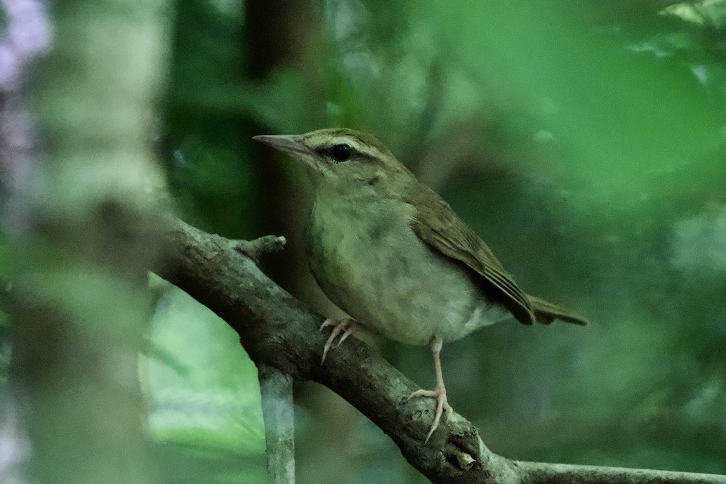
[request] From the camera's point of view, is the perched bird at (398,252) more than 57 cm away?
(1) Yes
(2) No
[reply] 2
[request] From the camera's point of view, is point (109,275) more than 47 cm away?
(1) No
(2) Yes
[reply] 1
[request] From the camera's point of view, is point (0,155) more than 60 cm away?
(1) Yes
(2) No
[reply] 2
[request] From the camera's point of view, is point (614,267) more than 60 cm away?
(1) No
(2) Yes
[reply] 1
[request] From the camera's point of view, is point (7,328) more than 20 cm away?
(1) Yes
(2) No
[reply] 1
